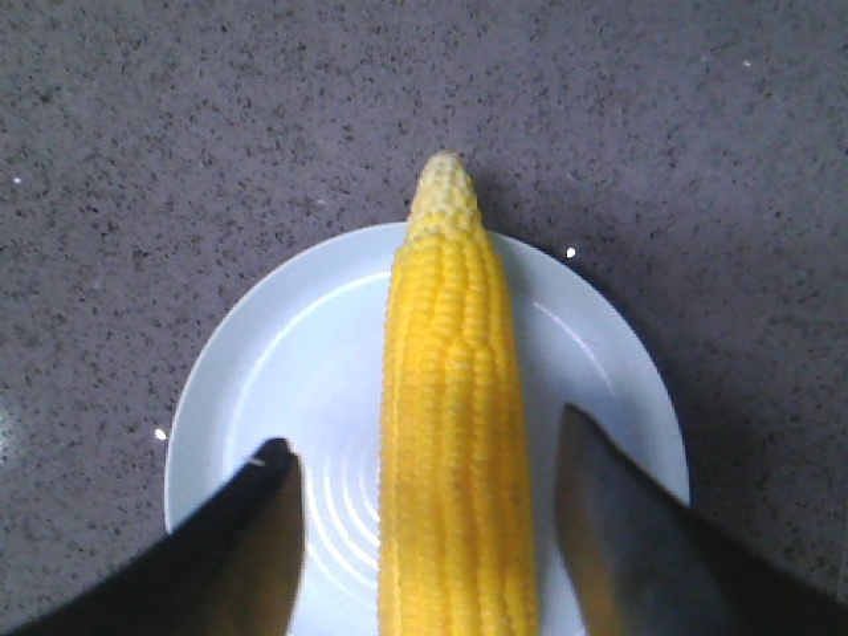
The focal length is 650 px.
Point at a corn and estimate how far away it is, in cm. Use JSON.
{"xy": [457, 575], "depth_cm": 18.7}
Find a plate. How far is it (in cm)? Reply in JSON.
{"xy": [286, 370], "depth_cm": 26.0}
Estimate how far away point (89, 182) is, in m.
0.294
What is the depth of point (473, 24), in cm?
27.6
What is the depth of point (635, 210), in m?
0.250
